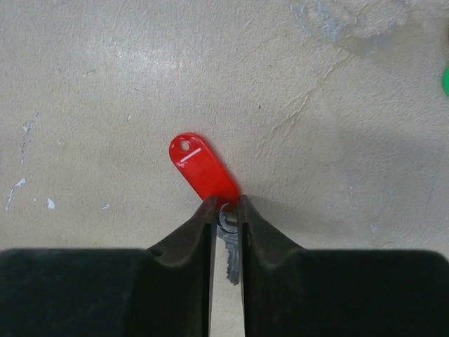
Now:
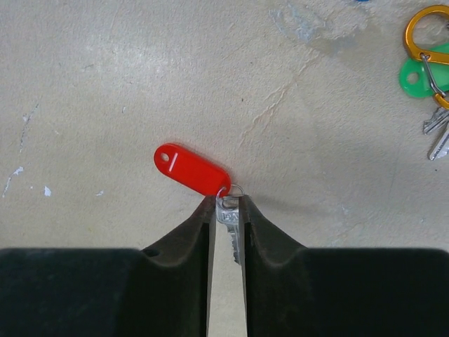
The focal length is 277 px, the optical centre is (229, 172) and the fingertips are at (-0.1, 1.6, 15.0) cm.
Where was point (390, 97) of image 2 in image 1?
[430, 103]
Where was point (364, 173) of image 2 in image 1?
[397, 187]
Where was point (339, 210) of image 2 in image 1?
[367, 228]
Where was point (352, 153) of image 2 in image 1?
[384, 166]
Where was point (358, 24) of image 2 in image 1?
[395, 18]
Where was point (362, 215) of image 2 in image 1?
[392, 233]
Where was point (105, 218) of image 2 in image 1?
[112, 232]
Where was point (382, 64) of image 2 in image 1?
[423, 65]
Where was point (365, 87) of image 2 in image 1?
[401, 92]
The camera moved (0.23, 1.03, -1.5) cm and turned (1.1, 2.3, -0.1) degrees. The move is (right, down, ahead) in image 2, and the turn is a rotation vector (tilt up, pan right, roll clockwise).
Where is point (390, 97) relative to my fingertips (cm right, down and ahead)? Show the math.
Same point in image 1: (430, 103)
Lens distortion: small
With the camera's turn undone = (430, 103) rotated by (-1.1, -2.3, 0.1) degrees = (413, 111)
Parallax in x = 413 - 390 = 23 px
Pixels from centre = 413 - 229 = 184 px
Depth = (focal length × move right - pixels from centre × move ahead) / parallax = (277 × 0.23 - 184 × (-1.5)) / 23 = (63.71 - (-276)) / 23 = 339.71 / 23 = 14.8 cm
Right of the camera ≈ 8.8 cm
Down from the camera ≈ -4.0 cm
From the fingertips = (right, down, depth) - fingertips = (8.8, -4.0, 14.8) - (-0.1, 1.6, 15.0) = (8.9, -5.6, -0.2) cm
Between the fingers? no
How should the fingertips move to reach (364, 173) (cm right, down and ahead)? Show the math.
Same point in image 1: (397, 187)
Lens distortion: small
With the camera's turn undone = (397, 187) rotated by (-1.1, -2.3, 0.1) degrees = (382, 192)
Parallax in y = 192 - 173 = 19 px
Pixels from centre = 192 - 172 = 20 px
Depth = (focal length × move down - pixels from centre × move ahead) / parallax = (277 × 1.03 - 20 × (-1.5)) / 19 = (285.31 - (-30)) / 19 = 315.31 / 19 = 16.6 cm
Right of the camera = (x - centre x) × depth / focal length = (364 - 229) × 16.6 / 277 = 8.1 cm
Down from the camera = (y - centre y) × depth / focal length = (173 - 172) × 16.6 / 277 = 0.1 cm
From the fingertips = (right, down, depth) - fingertips = (8.1, 0.1, 16.6) - (-0.1, 1.6, 15.0) = (8.2, -1.5, 1.6) cm
Between the fingers? no
